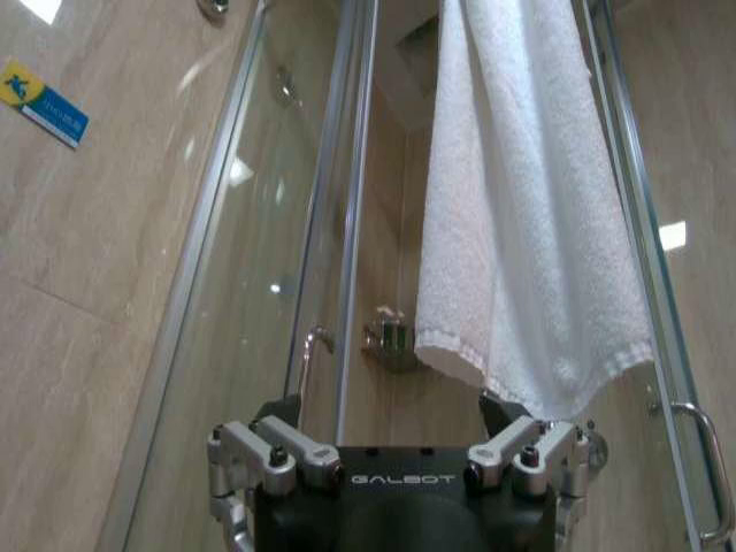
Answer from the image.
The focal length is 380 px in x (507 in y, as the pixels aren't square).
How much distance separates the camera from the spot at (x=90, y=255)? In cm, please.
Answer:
Around 69.7 cm
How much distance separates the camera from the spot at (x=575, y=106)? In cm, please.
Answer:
Around 42.3 cm
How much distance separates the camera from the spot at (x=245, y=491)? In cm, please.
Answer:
Around 14.4 cm
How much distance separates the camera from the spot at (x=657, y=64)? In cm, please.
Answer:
Around 123.7 cm
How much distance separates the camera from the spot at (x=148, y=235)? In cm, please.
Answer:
Around 79.2 cm
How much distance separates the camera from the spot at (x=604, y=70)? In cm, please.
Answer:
Around 87.7 cm
